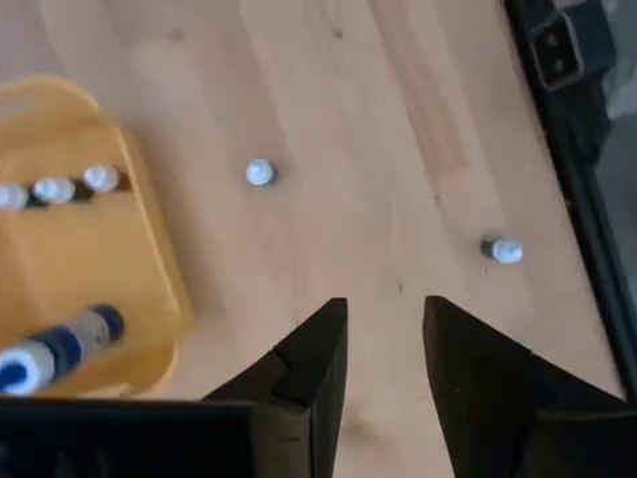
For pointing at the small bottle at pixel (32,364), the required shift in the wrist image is down.
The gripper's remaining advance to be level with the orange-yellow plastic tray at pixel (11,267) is 20.2 centimeters.
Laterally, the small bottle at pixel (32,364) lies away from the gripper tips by 18.6 centimeters to the left.
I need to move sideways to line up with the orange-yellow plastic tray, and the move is 25.9 centimeters to the left.
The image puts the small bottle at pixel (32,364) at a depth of 24.6 centimeters.
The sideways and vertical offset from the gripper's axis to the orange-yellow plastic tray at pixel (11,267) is 25.9 centimeters to the left and 7.3 centimeters down.
